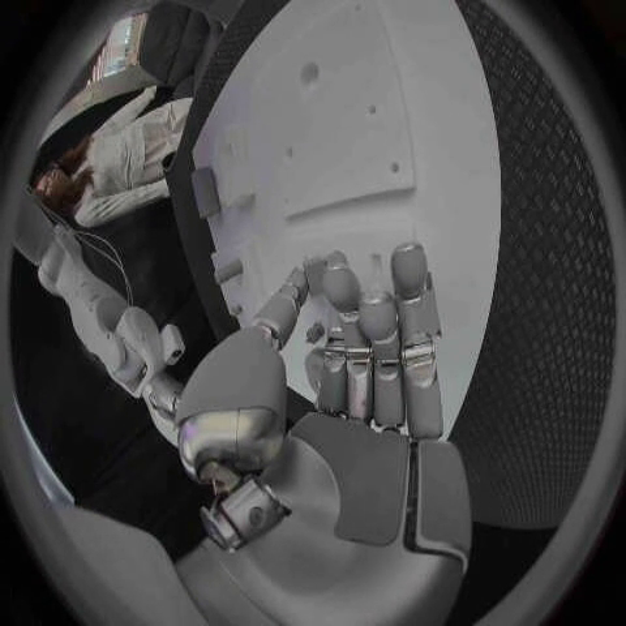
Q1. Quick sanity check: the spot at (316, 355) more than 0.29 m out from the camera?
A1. no

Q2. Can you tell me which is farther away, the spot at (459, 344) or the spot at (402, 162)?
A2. the spot at (459, 344)

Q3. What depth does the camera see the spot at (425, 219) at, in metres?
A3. roughly 0.086 m

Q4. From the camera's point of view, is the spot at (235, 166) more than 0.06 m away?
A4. yes

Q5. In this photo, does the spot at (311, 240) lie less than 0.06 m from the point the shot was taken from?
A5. no

